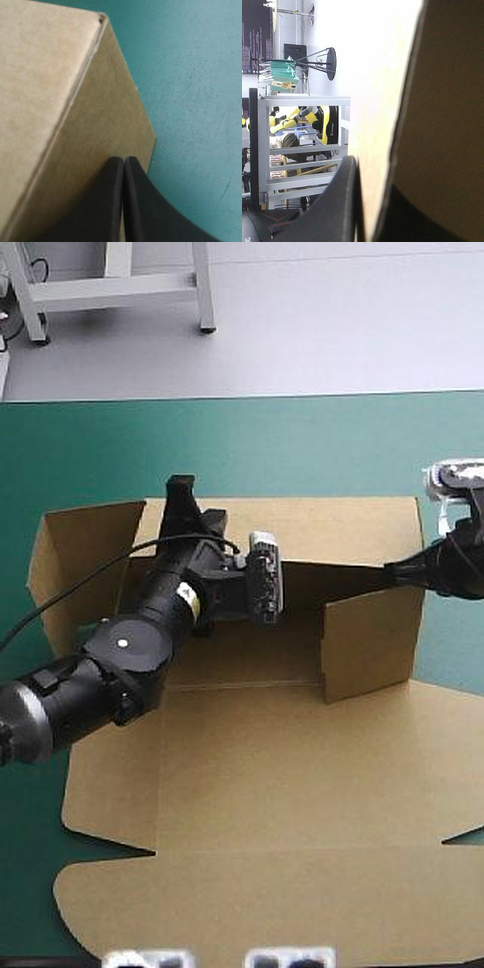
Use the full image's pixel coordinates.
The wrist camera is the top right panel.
What's the camera depth reading for the point at (335, 33)?
3.23 metres
What's the camera depth reading for the point at (305, 104)?
1.54 metres
What's the camera depth reading for the point at (271, 12)?
4.55 metres
What's the camera depth reading for the point at (279, 84)?
3.12 metres
What's the camera depth reading for the point at (277, 44)?
4.65 metres
What's the camera depth reading for the point at (245, 50)?
4.48 metres
Is the point at (253, 169) out past 4 metres from the camera? Write 1 for yes and 0 for no.
0
